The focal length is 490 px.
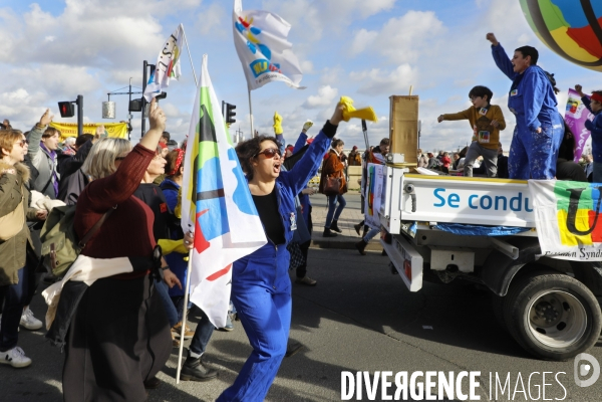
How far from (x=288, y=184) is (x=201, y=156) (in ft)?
2.41

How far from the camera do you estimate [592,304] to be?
3998 millimetres

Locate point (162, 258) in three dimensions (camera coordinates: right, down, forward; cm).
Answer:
(-83, 34, 292)

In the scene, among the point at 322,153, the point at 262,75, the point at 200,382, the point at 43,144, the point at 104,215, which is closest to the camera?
the point at 104,215

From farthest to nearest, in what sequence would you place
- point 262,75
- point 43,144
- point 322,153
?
point 43,144, point 262,75, point 322,153

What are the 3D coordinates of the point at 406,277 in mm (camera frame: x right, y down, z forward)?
(932, 676, 4312)

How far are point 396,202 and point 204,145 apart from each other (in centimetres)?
192

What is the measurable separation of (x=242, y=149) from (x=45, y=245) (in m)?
1.29

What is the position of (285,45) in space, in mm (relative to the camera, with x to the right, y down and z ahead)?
(-151, -1507, 4762)

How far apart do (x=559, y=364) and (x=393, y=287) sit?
2.47 m

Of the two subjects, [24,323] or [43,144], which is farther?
[43,144]

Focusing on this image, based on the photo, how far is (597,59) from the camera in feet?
12.8

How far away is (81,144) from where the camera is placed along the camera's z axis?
655 cm

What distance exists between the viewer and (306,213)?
6910 millimetres

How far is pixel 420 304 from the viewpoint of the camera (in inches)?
223

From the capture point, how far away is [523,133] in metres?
5.30

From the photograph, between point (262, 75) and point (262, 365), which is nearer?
point (262, 365)

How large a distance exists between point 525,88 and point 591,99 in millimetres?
1792

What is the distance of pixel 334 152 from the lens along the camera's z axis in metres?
9.96

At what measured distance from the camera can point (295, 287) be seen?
6344 millimetres

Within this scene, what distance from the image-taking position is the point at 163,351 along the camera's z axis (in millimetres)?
2840

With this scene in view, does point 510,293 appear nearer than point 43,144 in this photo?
Yes

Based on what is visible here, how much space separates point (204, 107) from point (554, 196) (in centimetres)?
290
